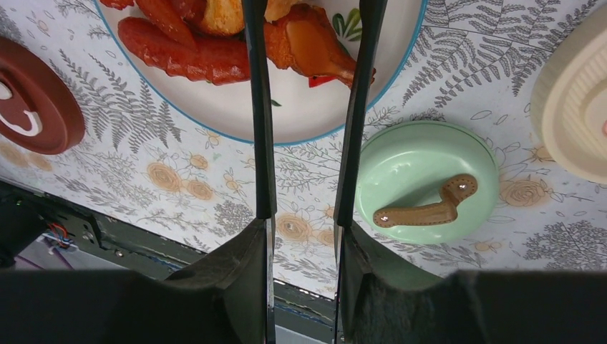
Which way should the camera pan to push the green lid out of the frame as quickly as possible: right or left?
Left.
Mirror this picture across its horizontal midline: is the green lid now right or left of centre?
Right.
